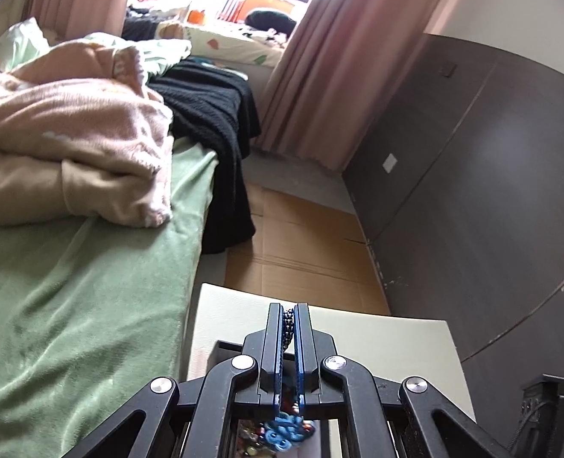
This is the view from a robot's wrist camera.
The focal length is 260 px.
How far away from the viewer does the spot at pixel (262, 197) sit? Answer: ~124.6 cm
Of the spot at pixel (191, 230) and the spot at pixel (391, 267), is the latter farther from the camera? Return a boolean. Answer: true
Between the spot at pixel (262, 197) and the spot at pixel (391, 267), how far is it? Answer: ~67.4 cm
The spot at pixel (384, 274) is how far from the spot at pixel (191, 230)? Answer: ~96.3 cm
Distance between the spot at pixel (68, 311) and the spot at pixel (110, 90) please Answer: ~34.0 cm
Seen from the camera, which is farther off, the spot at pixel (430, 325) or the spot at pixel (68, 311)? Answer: the spot at pixel (430, 325)
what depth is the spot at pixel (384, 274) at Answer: ~110.3 cm
